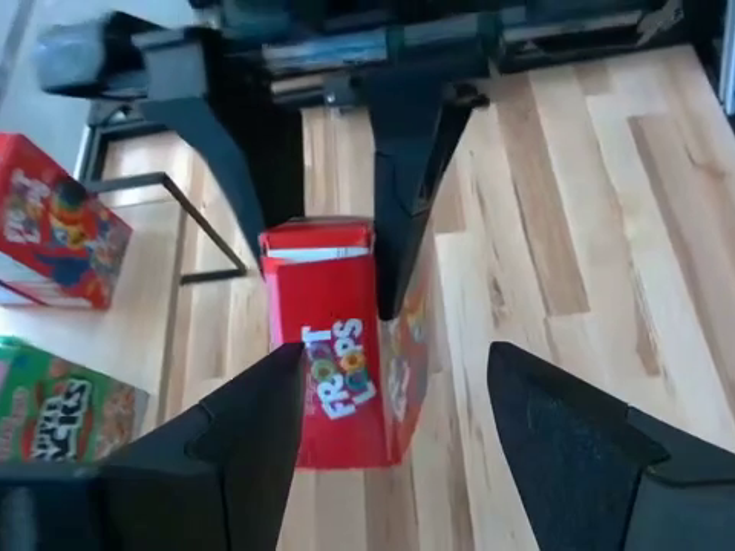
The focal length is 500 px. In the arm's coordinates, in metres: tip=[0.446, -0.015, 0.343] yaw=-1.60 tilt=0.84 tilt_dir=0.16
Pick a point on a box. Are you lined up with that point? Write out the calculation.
Box: pixel (340, 360)
Going straight down, the gripper lands at: (457, 489)
Offset right in the image ≈ -0.021 m
Offset up in the image ≈ 0.011 m
Image right, in the arm's axes = (cos(yaw), sin(yaw)) = (cos(-1.60), sin(-1.60)) = (-0.029, -1.000)
Image up, in the arm's axes = (-sin(yaw), cos(yaw)) = (1.000, -0.029)
Move = offset right × image right + offset up × image up = -0.021 × (-0.029, -1.000) + 0.011 × (1.000, -0.029) = (0.012, 0.021) m
New position = tip + move = (0.446, -0.015) + (0.012, 0.021) = (0.458, 0.006) m
Length of the move = √(0.012² + 0.021²) = 0.024 m
Lined up (within 0.02 m)? 0.024 ≥ 0.02, so no
